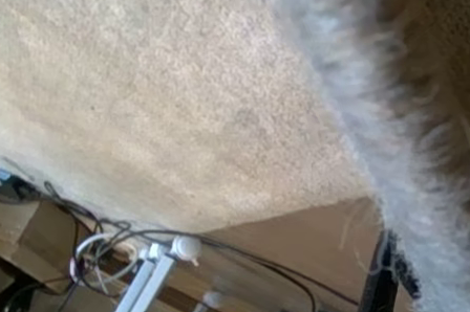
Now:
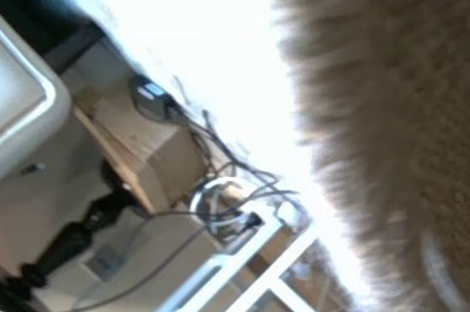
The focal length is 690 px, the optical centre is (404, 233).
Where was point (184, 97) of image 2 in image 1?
[26, 174]
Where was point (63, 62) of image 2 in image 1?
out of view
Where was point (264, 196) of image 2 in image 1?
[133, 242]
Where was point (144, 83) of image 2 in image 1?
out of view
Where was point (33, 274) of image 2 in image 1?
out of view
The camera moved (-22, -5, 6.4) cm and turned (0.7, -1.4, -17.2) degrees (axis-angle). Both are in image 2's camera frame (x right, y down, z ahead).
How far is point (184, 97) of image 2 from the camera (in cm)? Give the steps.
In image 1: (26, 174)
Lens distortion: small
Without the rotation = (26, 174) rotated by (-0.7, 1.4, 17.2) degrees = (81, 78)
Shift in x = 81 - 184 = -103 px
Pixels from centre = 81 - 404 = -323 px
Depth = (focal length × move right - pixels from centre × move ahead) / shift = (690 × (-22) - (-323) × 6.4) / (-103) = (-15180 - (-2067.2)) / (-103) = -13112.8 / (-103) = 127.3 cm
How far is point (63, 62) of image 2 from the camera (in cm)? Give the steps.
In image 1: out of view, so can't triangulate
Depth ≈ 128.7 cm
